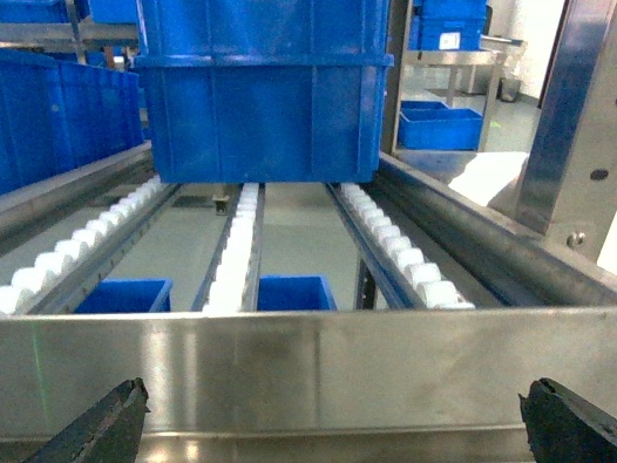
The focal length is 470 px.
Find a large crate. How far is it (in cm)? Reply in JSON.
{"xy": [285, 124], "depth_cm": 64.9}
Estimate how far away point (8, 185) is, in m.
0.551
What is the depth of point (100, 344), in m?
0.233
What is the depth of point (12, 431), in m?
0.245
